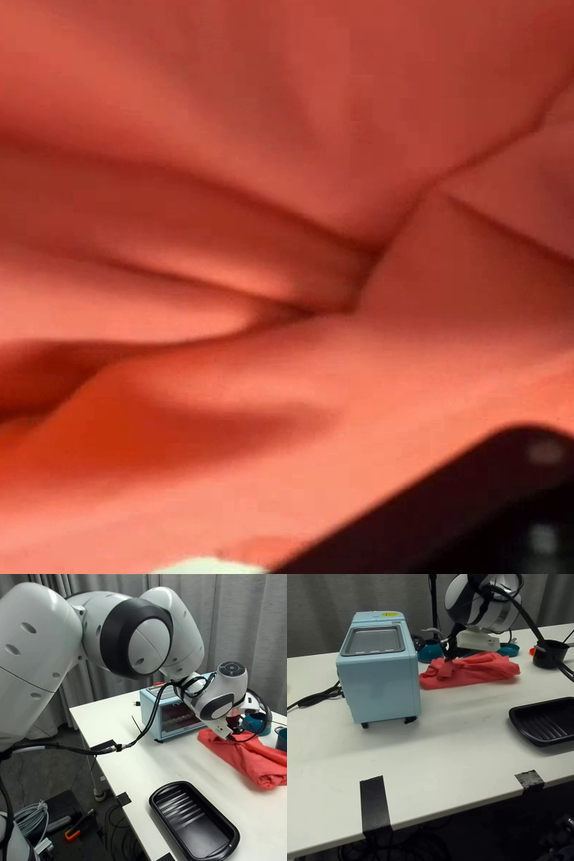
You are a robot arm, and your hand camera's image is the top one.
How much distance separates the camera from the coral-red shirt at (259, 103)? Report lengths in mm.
171 mm

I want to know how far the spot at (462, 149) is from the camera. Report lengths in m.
0.175 m

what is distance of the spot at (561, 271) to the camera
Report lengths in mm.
168 mm

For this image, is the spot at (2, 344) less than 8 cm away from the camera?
No

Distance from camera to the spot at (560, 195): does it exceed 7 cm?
Yes

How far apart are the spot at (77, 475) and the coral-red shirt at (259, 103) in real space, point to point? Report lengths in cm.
7.1 cm

